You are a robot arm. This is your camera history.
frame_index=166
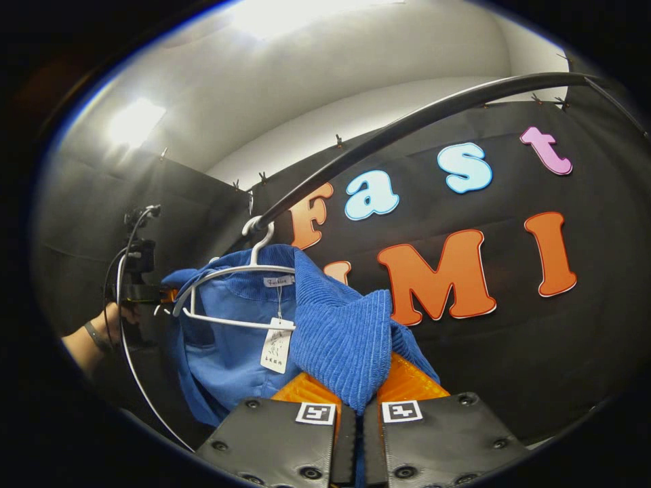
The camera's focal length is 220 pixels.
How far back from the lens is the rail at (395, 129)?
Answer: 16.0 centimetres.
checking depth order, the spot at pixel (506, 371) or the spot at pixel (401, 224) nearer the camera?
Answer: The spot at pixel (506, 371).
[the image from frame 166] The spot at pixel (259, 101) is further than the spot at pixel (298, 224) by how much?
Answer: 65.4 centimetres.
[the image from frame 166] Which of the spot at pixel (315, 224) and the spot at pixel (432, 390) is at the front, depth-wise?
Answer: The spot at pixel (432, 390).
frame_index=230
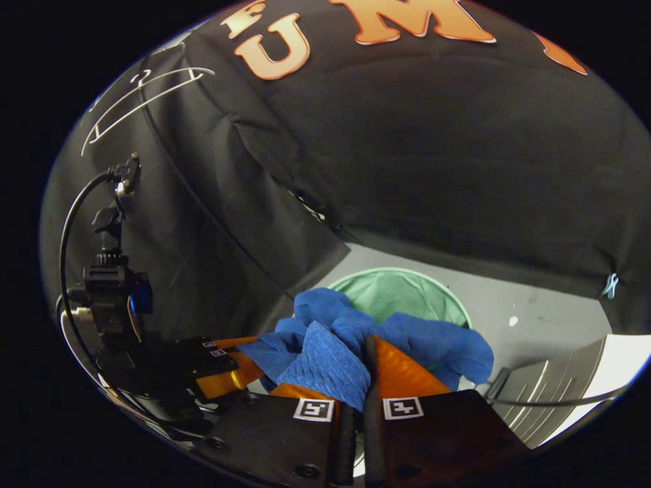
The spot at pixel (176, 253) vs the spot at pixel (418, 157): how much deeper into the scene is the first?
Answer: 15.8 centimetres.
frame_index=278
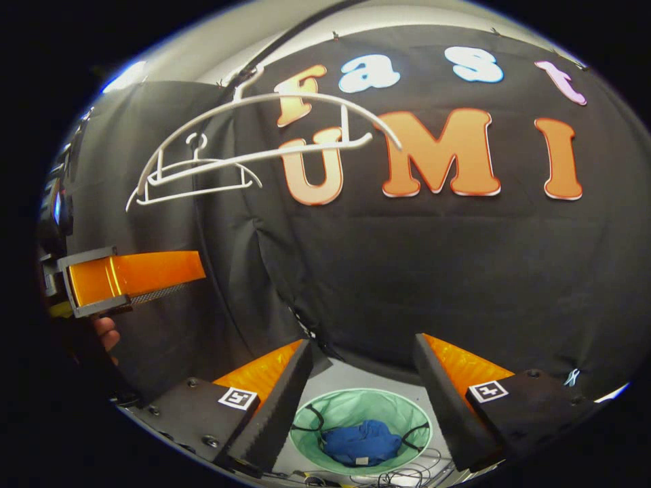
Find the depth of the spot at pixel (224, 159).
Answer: 74.2 centimetres.
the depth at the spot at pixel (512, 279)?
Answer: 45.1 centimetres.
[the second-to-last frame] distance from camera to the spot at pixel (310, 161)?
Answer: 71.0 centimetres.
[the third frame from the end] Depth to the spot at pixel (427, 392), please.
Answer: 6.5 centimetres.
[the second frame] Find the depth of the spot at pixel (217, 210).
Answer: 73.0 centimetres.
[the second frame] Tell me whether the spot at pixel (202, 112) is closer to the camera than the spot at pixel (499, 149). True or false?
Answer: False.
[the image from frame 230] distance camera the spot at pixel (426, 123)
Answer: 41.3 centimetres.
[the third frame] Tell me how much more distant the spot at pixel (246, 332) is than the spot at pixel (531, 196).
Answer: 42.6 centimetres.
